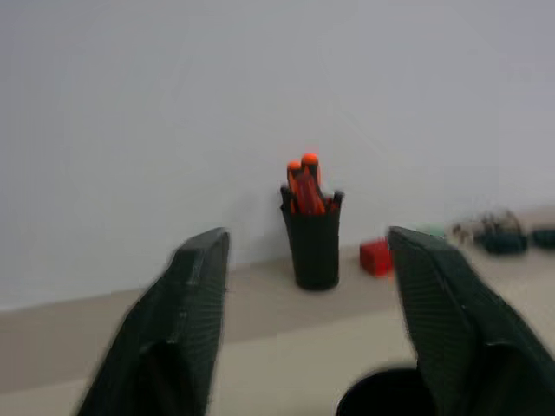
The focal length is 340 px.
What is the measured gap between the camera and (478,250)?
544mm

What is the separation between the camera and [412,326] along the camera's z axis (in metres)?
0.09

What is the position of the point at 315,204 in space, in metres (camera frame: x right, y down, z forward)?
(0.050, -0.007, 0.455)

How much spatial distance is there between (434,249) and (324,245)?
39.7cm

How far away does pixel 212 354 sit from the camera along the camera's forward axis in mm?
78

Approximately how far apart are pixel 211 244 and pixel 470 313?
0.184 feet

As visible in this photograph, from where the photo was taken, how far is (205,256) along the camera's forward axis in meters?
0.08

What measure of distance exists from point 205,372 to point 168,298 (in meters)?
0.02

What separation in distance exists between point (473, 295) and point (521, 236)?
57.3cm

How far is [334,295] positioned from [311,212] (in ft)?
0.39

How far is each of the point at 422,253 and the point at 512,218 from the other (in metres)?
0.67

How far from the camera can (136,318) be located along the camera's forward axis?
64 millimetres

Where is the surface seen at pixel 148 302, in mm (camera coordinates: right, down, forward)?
(-25, 18, 66)

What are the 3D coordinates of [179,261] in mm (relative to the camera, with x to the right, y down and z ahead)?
(-22, 12, 76)

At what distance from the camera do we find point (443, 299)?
0.07 m

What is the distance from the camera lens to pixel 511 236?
525mm

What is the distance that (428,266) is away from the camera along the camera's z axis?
7.5cm

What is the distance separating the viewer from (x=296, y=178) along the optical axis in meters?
0.47
